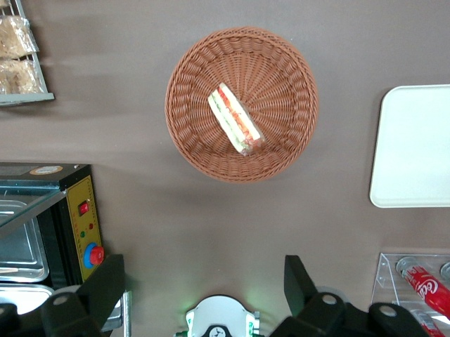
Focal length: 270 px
Wider than 20 centimeters? I mean the basket located at (281, 63).

Yes

More than 2 centimeters wide: is that true of the sandwich located at (235, 119)?

Yes

As seen in the photo, which lies farther from the camera: the sandwich located at (235, 119) or the tray located at (415, 147)?

the tray

